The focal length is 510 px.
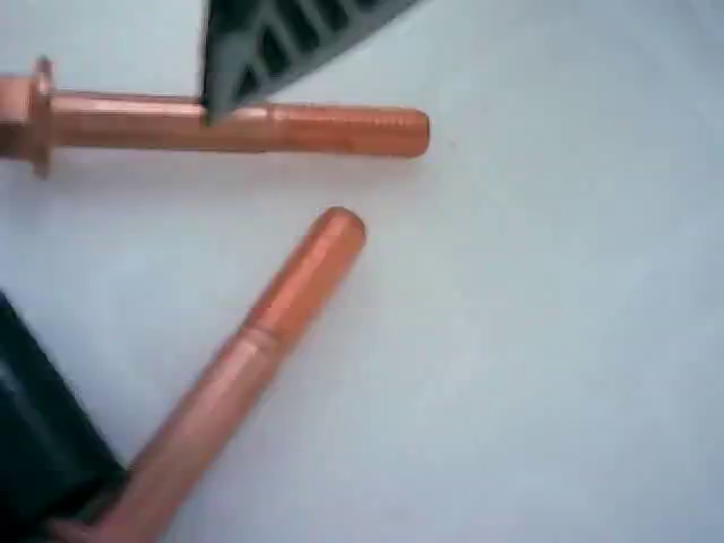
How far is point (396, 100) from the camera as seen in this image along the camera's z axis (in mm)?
175

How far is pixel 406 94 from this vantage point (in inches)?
6.92

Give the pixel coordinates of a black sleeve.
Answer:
[40,451]

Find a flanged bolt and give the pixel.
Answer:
(327, 127)

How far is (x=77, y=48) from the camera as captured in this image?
0.168m
